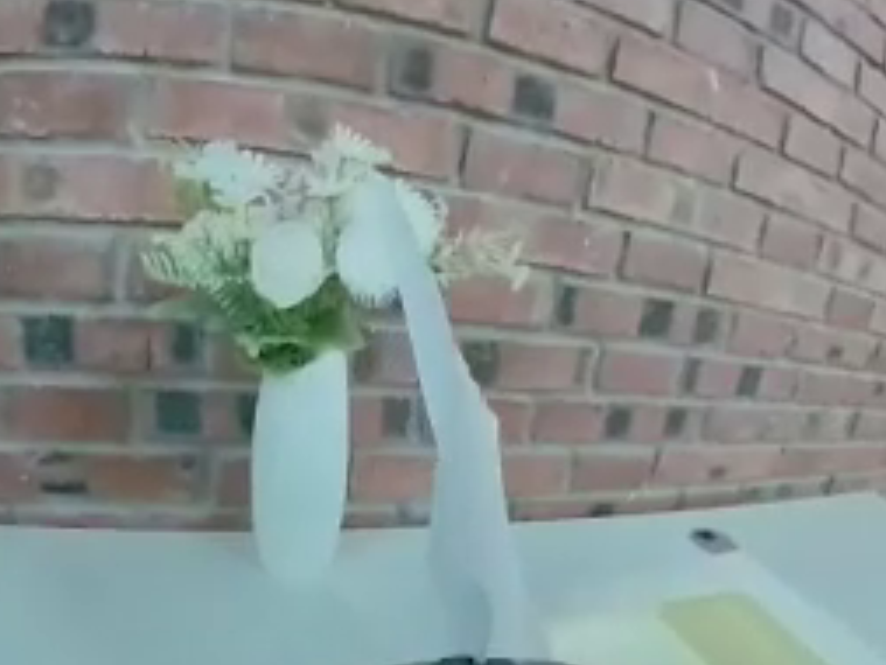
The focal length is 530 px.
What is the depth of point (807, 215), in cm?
54.8
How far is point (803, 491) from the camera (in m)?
0.741
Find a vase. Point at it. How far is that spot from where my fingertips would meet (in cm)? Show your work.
Where the fingertips would meet: at (497, 647), depth ≈ 11.0 cm
Vase: at (302, 467), depth ≈ 36.9 cm
Ahead = object depth - fingertip depth = 36.9 - 11.0 = 25.9 cm
Right of the fingertips ≈ -12.1 cm
Down from the fingertips ≈ -0.8 cm
Straight-line distance = √(ahead² + right² + down²) = √(25.9² + (-12.1)² + (-0.8)²) = 28.6 cm
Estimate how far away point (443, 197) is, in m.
0.408
